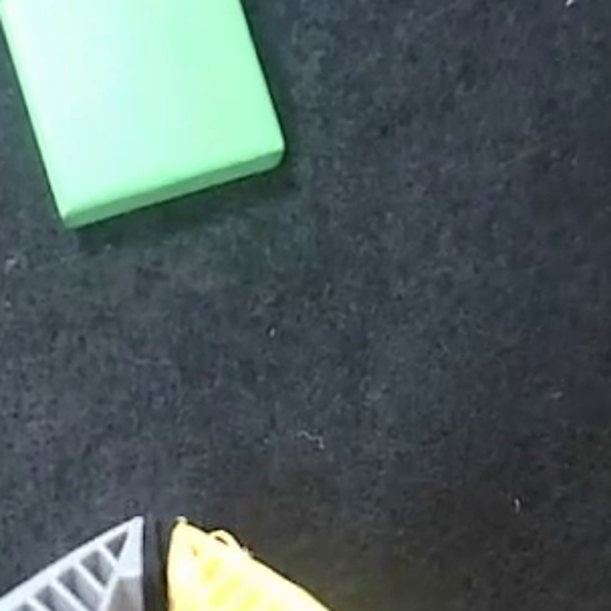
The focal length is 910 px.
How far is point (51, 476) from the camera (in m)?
0.157
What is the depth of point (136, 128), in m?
0.149
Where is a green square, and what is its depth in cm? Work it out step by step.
Position in the image: (140, 77)
Edge pixels: (30, 113), (252, 47)
Size in pixels = sqrt((252 - 30)**2 + (113 - 47)**2) = 232 px
Physical size ~ 3.8 cm
Distance = focal length * physical size / size in pixels = 910 * 3.8 / 232 = 14.9 cm
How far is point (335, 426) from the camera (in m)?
0.155
